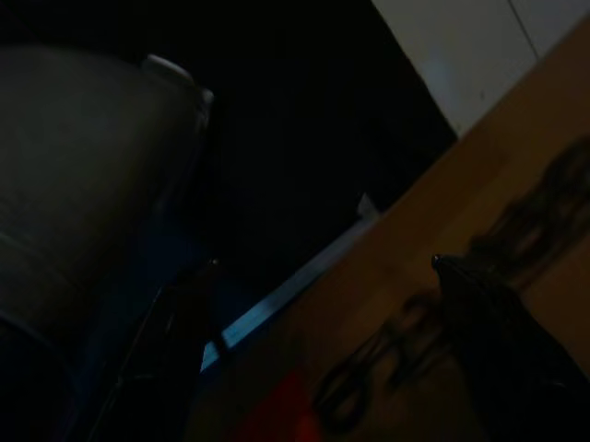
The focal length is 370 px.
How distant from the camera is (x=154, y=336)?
0.07 m

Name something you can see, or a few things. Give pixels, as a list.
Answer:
- box (516, 231)

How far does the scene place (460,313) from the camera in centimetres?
9.6

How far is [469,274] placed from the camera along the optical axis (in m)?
0.09

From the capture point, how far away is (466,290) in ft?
0.30

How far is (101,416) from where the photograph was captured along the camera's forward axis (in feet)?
0.20

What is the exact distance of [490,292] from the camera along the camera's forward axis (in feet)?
0.28
